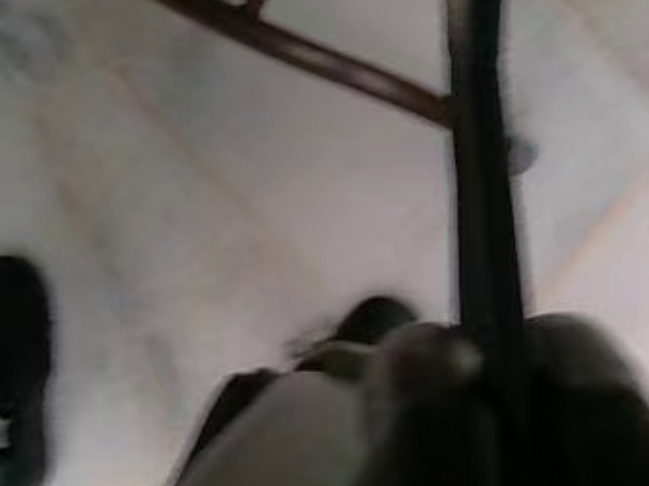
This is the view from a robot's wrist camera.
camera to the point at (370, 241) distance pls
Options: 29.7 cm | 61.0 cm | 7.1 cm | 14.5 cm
61.0 cm
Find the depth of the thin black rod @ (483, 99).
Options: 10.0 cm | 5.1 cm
10.0 cm
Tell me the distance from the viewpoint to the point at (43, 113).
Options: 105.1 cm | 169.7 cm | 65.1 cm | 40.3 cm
65.1 cm
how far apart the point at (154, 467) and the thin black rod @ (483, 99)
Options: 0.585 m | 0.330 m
0.585 m
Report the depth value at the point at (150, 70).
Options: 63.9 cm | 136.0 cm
63.9 cm
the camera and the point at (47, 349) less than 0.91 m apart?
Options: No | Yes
Yes
